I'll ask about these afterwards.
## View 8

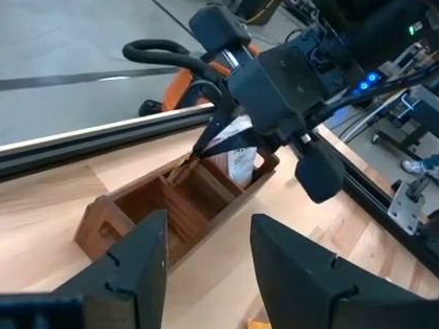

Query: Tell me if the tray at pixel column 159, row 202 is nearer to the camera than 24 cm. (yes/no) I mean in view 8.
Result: No.
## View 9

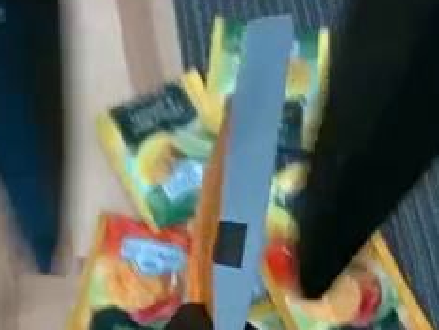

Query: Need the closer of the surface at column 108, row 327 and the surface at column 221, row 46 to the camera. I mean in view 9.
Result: The surface at column 108, row 327.
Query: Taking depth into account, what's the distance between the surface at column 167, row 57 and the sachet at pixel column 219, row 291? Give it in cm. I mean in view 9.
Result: 27.8 cm.
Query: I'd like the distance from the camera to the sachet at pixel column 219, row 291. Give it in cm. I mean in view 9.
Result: 8.9 cm.
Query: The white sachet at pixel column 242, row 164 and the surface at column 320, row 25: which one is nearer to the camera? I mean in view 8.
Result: The surface at column 320, row 25.
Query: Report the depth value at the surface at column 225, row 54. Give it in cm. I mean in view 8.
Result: 31.5 cm.
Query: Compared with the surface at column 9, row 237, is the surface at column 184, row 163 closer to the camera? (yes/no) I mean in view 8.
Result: No.
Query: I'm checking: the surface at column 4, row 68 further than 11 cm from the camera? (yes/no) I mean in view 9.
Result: No.
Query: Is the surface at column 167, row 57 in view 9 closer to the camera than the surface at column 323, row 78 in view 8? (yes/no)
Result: No.
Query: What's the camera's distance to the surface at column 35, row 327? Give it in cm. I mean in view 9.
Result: 28.7 cm.
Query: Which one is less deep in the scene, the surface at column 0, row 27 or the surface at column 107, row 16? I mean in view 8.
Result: The surface at column 0, row 27.
